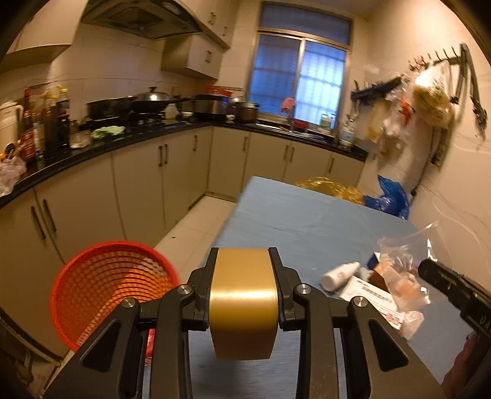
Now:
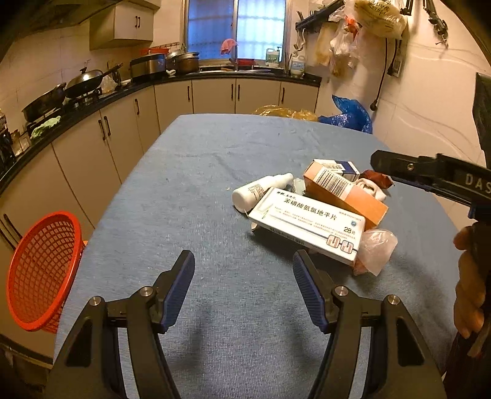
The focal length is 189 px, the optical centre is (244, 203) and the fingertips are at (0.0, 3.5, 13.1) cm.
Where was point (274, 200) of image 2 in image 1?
[356, 287]
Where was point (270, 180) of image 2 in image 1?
[347, 268]
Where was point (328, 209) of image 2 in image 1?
[388, 296]
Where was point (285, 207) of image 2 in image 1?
[365, 294]
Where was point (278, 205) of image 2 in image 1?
[359, 291]
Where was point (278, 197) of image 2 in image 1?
[358, 285]
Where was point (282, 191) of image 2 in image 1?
[359, 279]
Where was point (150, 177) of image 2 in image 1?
[244, 242]
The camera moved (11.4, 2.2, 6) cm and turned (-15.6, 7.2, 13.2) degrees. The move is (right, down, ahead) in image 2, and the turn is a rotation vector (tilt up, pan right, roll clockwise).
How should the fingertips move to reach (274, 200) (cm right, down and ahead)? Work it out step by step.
Same point in image 1: (356, 287)
Lens distortion: too large to triangulate
Depth by eye ~ 19.3 cm
Right of the camera = (x - centre x) * depth / focal length = (274 - 244) * 19.3 / 189 = 3.1 cm
Down from the camera = (y - centre y) * depth / focal length = (200 - 203) * 19.3 / 189 = -0.3 cm
Offset = (right, down, depth) - fingertips = (3.1, -0.3, 19.3) - (0.0, 3.5, 13.1) = (3.1, -3.8, 6.2) cm
Between the fingers? no
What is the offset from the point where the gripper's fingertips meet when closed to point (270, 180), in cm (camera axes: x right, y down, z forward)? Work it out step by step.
Same point in image 1: (347, 268)
Lens distortion: too large to triangulate
Depth by eye ~ 24.0 cm
Right of the camera = (x - centre x) * depth / focal length = (270 - 244) * 24.0 / 189 = 3.3 cm
Down from the camera = (y - centre y) * depth / focal length = (180 - 203) * 24.0 / 189 = -2.9 cm
Offset = (right, down, depth) - fingertips = (3.3, -2.9, 24.0) - (0.0, 3.5, 13.1) = (3.3, -6.4, 10.9) cm
Between the fingers? no
